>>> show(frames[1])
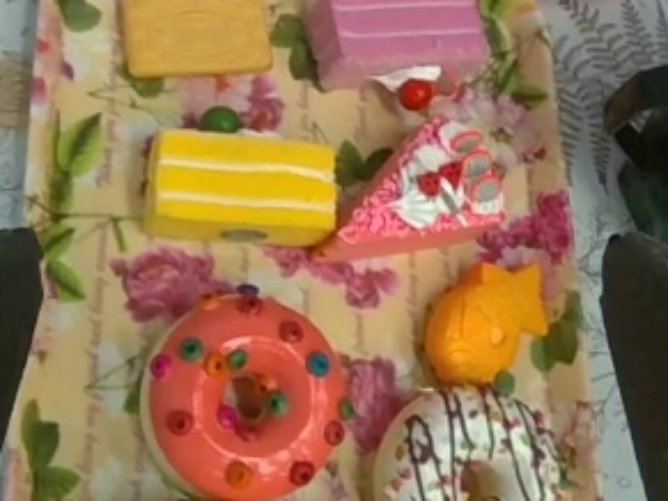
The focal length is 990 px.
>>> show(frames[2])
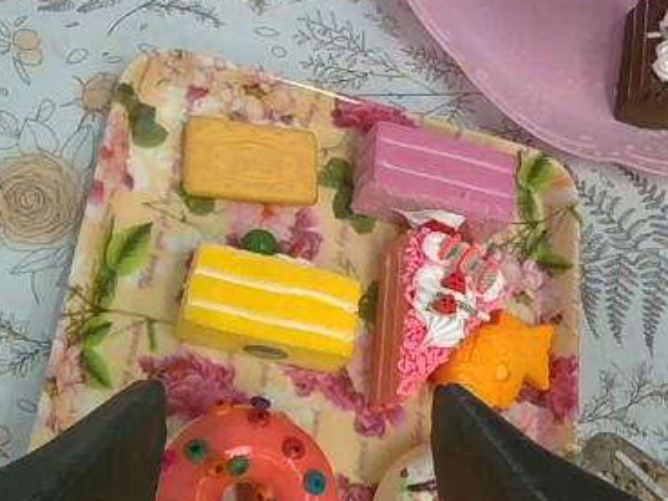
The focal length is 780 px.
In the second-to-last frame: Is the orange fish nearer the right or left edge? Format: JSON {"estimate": "right"}
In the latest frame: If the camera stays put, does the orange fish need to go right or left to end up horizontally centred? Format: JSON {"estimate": "left"}
